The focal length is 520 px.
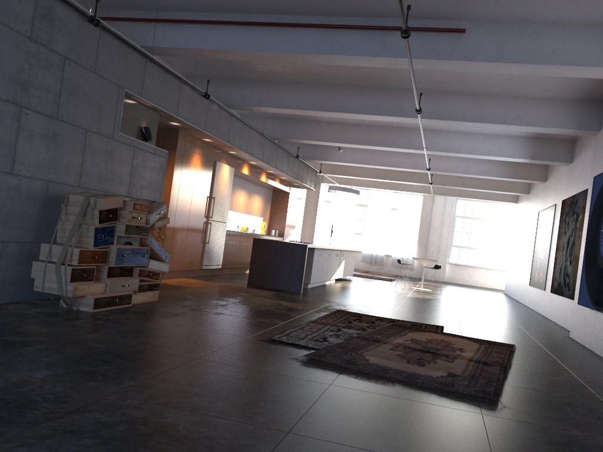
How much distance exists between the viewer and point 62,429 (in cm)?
250

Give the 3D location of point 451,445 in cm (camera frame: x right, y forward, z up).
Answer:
(73, 297, -119)

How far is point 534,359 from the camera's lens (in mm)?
6150

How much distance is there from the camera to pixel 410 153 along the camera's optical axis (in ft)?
49.5

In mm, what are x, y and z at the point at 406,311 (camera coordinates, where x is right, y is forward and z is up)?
(1517, 9536, -1348)

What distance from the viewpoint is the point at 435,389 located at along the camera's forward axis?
164 inches

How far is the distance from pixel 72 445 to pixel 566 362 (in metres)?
5.62

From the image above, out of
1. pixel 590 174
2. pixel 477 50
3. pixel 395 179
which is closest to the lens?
pixel 477 50

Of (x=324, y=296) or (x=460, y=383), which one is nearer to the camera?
(x=460, y=383)

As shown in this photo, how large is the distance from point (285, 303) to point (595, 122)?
593cm

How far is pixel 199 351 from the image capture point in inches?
175

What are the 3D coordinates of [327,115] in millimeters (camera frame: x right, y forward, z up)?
(74, 9941, 2333)

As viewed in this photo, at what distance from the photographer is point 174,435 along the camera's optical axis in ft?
8.58

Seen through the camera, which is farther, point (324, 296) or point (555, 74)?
point (324, 296)

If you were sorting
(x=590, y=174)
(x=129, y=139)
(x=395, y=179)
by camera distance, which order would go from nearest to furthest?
(x=129, y=139)
(x=590, y=174)
(x=395, y=179)

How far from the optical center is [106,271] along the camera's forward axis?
19.3 feet

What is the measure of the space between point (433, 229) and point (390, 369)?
19.1m

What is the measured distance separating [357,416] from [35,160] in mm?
4467

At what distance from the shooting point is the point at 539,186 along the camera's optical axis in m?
15.3

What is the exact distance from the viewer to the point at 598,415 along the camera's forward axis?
13.2ft

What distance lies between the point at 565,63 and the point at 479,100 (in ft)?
9.93

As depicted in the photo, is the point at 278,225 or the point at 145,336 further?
the point at 278,225

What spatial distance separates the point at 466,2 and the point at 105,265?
16.6 ft
